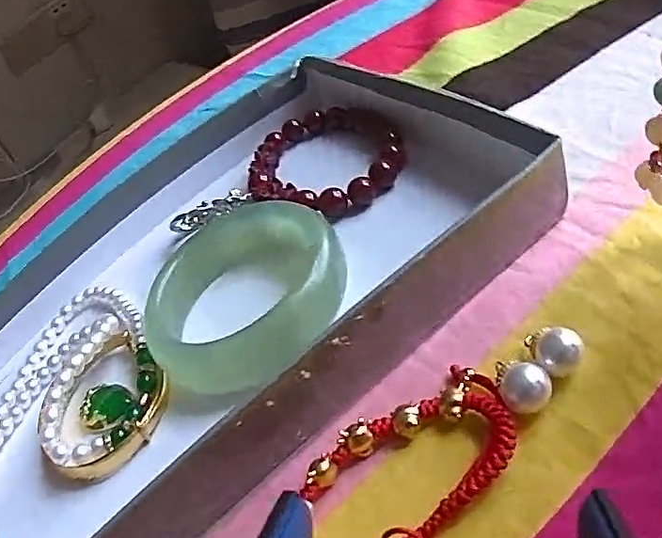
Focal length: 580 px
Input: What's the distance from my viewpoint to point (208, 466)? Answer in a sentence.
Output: From the viewpoint of this photo, point (208, 466) is 145 millimeters away.
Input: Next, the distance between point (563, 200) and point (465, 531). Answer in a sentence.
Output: The actual distance between point (563, 200) and point (465, 531) is close to 115 millimeters.
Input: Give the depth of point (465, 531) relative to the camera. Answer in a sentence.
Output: Point (465, 531) appears at a camera distance of 129 millimeters.
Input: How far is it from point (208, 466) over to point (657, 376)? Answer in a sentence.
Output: The direct distance between point (208, 466) and point (657, 376) works out to 124 millimeters.
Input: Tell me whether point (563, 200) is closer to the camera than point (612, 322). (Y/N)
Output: N
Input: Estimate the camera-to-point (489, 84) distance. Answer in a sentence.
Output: The camera sees point (489, 84) at a depth of 271 millimeters.
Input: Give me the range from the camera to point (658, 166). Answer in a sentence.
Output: Point (658, 166) is at a depth of 135 millimeters.
